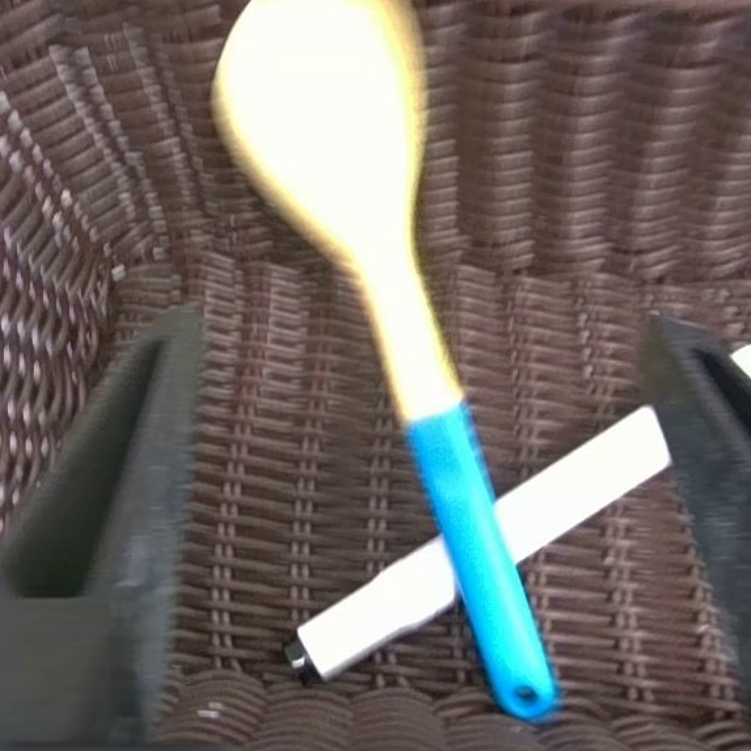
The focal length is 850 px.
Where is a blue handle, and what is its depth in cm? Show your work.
Position in the image: (444, 433)
Endpoints: (435, 416), (531, 720)
Size in pixels = √((531 − 435)² + (720 − 416)²) = 319 px
Physical size ≈ 7.5 cm
Depth = focal length × physical size / size in pixels = 850 × 7.5 / 319 = 20.0 cm
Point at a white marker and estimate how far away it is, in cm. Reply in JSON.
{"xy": [555, 501], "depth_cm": 21.4}
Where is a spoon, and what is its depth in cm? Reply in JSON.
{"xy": [323, 55], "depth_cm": 20.3}
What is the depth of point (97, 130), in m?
0.234
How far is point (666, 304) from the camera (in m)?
0.255
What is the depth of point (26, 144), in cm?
22.3
